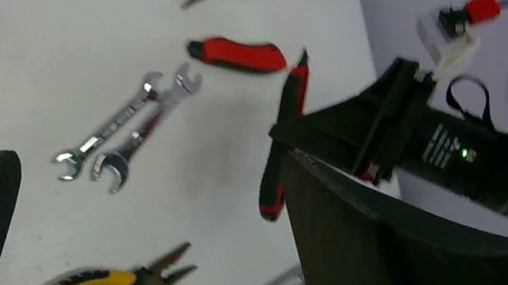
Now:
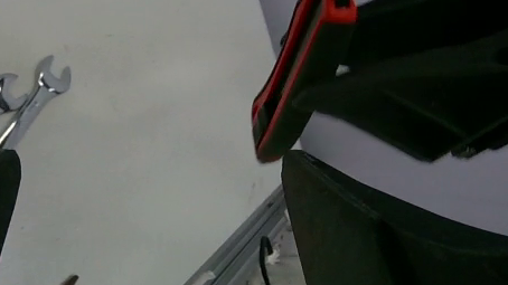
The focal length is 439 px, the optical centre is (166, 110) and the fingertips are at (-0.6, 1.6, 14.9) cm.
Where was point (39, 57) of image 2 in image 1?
[180, 62]
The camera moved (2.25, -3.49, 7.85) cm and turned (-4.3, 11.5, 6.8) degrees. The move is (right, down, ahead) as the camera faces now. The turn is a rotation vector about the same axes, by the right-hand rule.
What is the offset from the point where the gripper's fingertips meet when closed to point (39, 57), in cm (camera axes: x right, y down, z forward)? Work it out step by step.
Same point in image 1: (180, 62)
Lens distortion: small
With the camera's turn undone = (180, 62) rotated by (4.3, -11.5, -6.8) degrees = (83, 31)
Parallax in x = 83 - 39 = 44 px
Pixels from centre = 83 - 166 = -83 px
Depth = (focal length * move right - pixels from centre * move ahead) / parallax = (439 * 2.25 - (-83) * 7.85) / 44 = (987.75 - (-651.55)) / 44 = 1639.3 / 44 = 37.3 cm
Right of the camera = (x - centre x) * depth / focal length = (39 - 166) * 37.3 / 439 = -10.8 cm
Down from the camera = (y - centre y) * depth / focal length = (57 - 110) * 37.3 / 439 = -4.5 cm
From the fingertips = (right, down, depth) - fingertips = (-10.8, -4.5, 37.3) - (-0.6, 1.6, 14.9) = (-10.2, -6.1, 22.4) cm
Between the fingers? no
